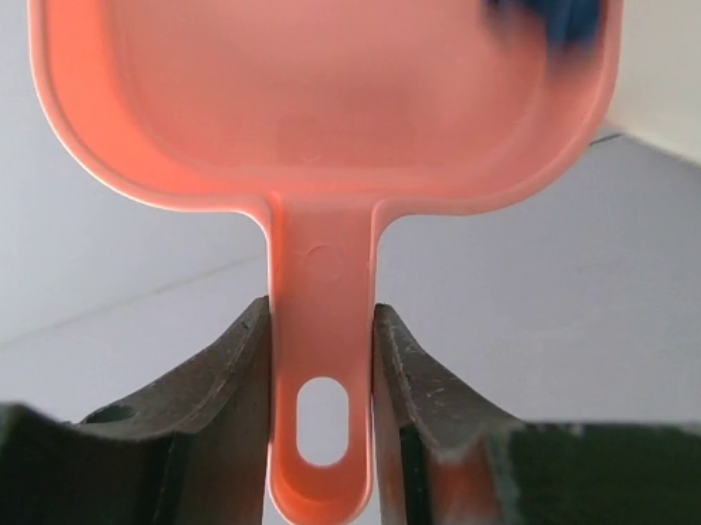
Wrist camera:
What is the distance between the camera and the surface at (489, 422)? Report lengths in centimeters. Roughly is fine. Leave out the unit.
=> 8
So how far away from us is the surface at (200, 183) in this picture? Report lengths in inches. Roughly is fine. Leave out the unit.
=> 6
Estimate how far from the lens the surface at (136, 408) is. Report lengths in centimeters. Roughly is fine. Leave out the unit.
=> 8
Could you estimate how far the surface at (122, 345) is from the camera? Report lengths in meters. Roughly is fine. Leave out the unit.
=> 0.42
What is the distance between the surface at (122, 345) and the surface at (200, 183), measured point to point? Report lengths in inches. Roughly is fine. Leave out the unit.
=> 13
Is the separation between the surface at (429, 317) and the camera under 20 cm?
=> No.
